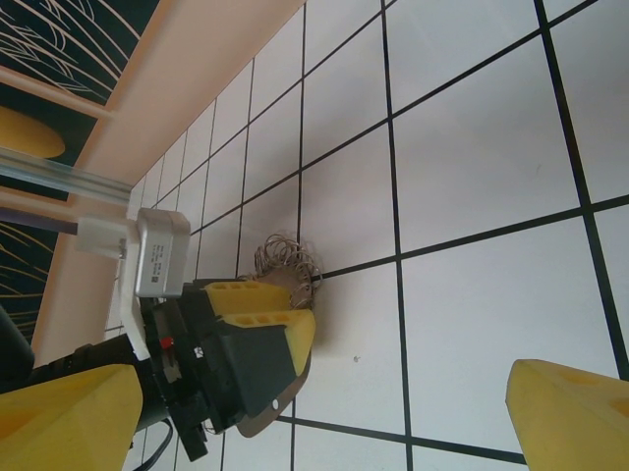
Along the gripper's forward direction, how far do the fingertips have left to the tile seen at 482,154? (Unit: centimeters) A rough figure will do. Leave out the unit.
14
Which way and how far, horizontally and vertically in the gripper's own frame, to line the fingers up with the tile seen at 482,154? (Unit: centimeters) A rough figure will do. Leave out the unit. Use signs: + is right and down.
[9, -2]
